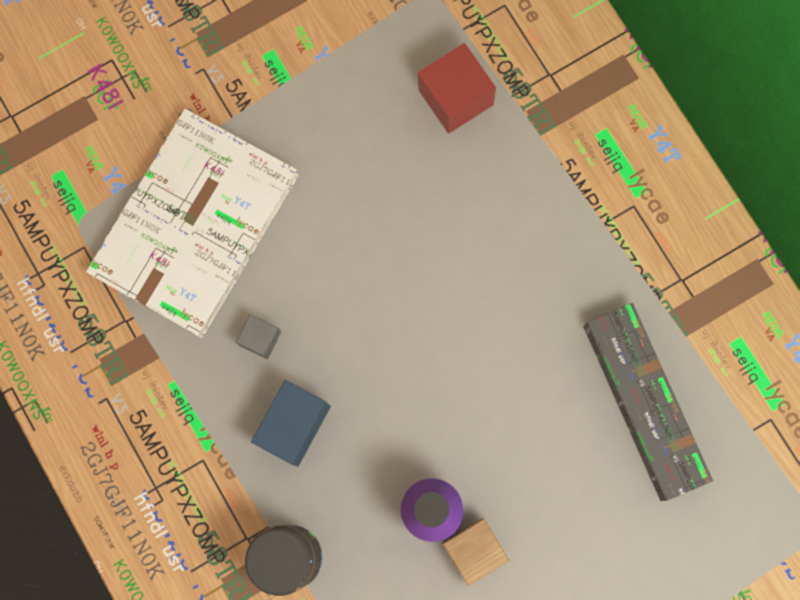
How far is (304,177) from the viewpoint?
1296 mm

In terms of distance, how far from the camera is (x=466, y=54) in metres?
1.254

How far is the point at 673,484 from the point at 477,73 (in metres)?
0.436

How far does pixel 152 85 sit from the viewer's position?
51.85 inches

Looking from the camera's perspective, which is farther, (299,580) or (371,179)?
(371,179)

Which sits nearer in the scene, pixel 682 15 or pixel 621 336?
pixel 621 336

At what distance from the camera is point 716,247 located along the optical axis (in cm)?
127.2

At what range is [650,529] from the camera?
48.37 inches

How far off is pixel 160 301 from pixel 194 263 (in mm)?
50

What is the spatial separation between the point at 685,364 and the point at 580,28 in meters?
0.359

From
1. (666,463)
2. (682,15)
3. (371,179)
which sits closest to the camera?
(666,463)

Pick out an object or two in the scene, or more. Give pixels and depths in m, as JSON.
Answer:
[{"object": "book", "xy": [193, 223], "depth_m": 1.270}, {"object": "box", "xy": [647, 403], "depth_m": 1.213}]

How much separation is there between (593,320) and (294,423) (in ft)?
0.988

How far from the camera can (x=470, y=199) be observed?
128.7 centimetres

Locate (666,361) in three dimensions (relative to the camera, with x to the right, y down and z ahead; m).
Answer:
(0.261, 0.060, 1.255)

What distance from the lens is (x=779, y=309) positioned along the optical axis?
1260 mm

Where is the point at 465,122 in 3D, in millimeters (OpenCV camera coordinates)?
(66, -180, 1298)

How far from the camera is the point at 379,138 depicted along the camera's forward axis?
1300 mm
